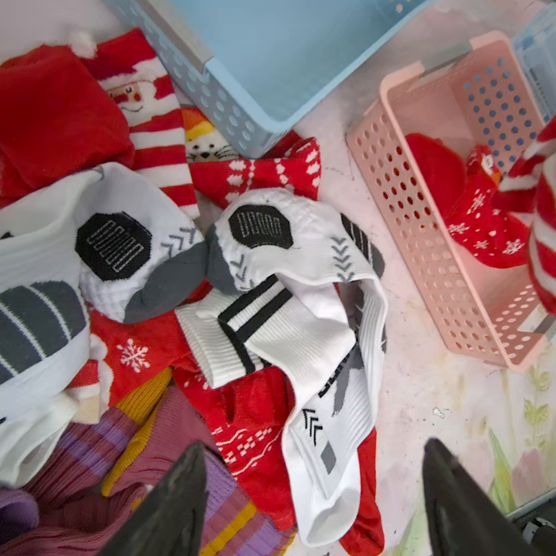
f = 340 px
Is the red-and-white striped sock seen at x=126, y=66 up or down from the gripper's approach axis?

up

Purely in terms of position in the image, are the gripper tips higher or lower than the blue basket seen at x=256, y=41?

lower

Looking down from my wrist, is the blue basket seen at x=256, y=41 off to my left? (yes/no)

yes

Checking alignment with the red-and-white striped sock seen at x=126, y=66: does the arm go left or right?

left

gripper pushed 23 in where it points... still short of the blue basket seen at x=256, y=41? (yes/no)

no

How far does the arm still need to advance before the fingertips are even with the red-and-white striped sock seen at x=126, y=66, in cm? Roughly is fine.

25

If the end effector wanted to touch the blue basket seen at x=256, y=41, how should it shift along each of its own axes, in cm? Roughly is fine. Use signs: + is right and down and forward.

(-6, -12, 33)

